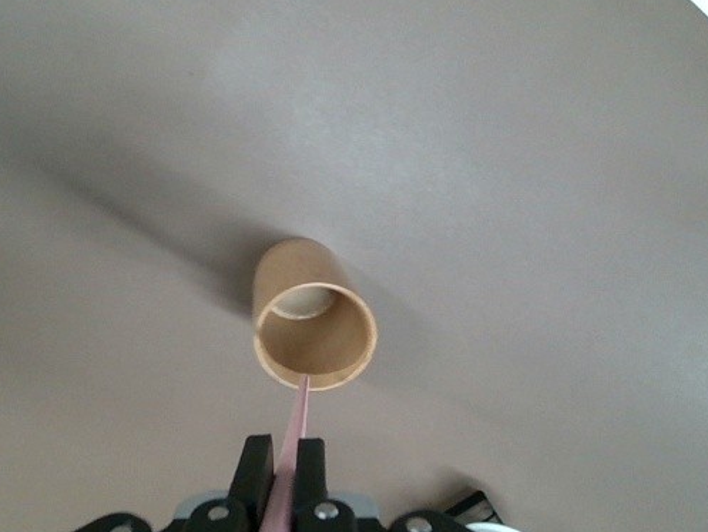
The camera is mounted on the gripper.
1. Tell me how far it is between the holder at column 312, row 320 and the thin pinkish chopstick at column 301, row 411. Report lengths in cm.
25.6
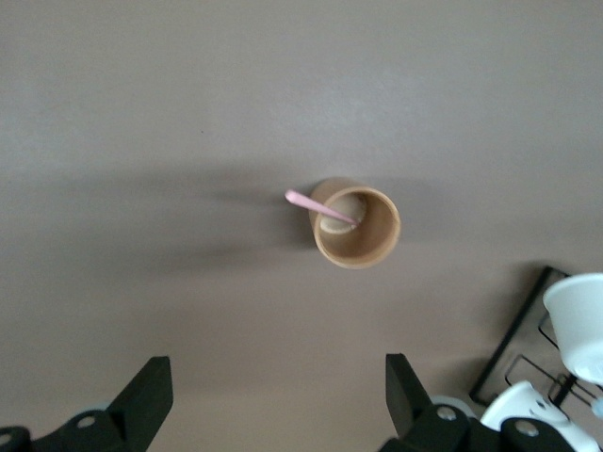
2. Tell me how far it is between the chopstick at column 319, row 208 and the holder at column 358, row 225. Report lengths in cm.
12.7
